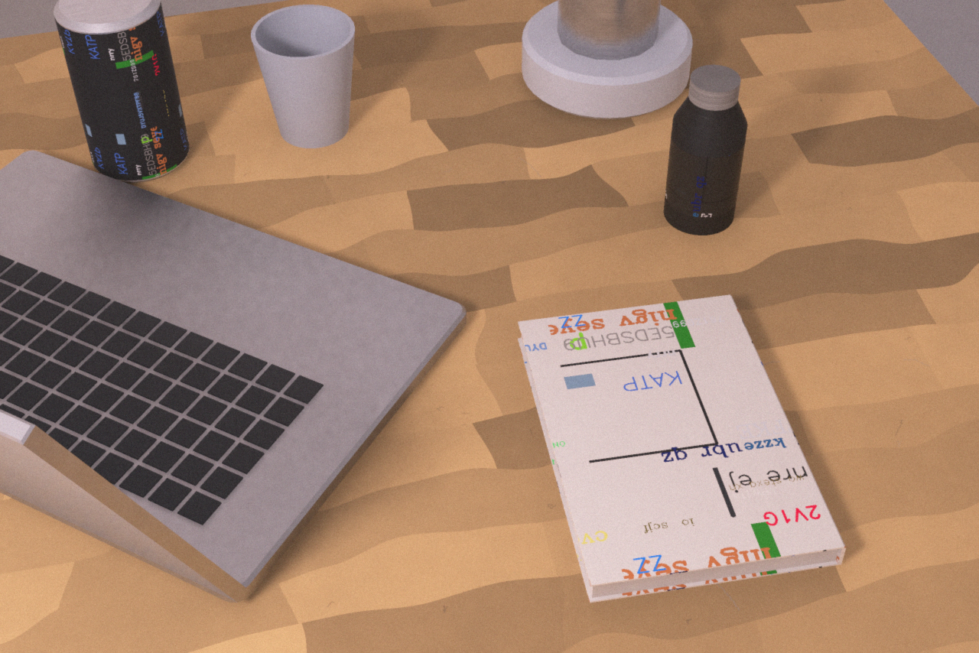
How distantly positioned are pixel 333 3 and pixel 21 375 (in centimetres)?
44.9

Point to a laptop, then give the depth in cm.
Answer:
[189,371], 76.2 cm

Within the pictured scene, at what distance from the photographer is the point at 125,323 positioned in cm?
79.1

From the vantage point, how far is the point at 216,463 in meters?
0.714

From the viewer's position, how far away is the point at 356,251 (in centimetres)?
85.7

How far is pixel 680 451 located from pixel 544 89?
34.7 cm

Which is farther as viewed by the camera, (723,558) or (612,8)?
(612,8)

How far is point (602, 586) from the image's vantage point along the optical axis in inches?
25.92

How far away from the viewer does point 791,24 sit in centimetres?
104.9

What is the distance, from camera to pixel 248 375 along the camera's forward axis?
760mm

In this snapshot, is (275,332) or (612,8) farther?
(612,8)

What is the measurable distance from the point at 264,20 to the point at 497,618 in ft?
1.509

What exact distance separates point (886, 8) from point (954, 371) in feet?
1.328

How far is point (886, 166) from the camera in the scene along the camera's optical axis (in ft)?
3.008

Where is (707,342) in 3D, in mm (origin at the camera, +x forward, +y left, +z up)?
(773, -125, -9)

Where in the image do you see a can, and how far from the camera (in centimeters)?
[124, 86], 85.5 centimeters

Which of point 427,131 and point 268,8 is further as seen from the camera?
point 268,8

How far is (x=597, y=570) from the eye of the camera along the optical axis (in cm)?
65.8

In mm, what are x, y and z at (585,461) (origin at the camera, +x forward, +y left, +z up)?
(709, -50, -71)
